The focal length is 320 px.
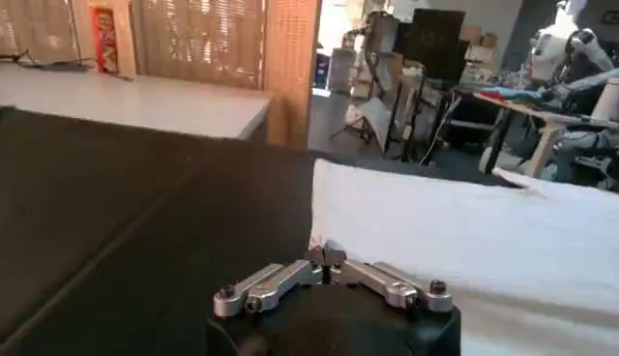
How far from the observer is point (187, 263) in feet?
0.969

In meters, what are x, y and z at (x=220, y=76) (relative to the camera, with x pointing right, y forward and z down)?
(-0.347, 1.269, -0.403)

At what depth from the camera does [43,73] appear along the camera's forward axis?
101.0cm

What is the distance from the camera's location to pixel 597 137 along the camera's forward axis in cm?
188.2

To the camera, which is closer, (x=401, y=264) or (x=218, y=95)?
(x=401, y=264)

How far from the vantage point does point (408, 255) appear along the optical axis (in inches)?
13.56

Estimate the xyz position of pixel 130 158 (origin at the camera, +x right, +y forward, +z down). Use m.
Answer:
(-0.271, 0.485, -0.030)

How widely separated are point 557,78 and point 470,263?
3045 millimetres

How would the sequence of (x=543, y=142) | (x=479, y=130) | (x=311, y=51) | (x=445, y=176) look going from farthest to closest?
1. (x=479, y=130)
2. (x=543, y=142)
3. (x=311, y=51)
4. (x=445, y=176)

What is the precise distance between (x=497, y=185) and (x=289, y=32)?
78.4cm

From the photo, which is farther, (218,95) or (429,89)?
(429,89)

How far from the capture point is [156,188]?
1.355 feet

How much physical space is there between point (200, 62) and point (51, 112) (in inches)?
27.18

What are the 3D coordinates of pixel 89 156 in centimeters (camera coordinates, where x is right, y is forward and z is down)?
(-32.7, 47.5, -3.3)

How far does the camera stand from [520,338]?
0.252m

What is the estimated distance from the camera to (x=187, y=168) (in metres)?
0.478

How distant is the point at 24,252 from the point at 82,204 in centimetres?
8.8

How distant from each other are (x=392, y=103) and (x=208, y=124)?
135.01 inches

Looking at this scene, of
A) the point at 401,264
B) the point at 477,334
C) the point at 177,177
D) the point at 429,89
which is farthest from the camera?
the point at 429,89

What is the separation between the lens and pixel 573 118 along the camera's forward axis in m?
1.466

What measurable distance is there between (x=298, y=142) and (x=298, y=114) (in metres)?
0.094

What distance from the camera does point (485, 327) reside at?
0.258 m

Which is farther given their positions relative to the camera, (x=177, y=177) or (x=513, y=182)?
(x=513, y=182)
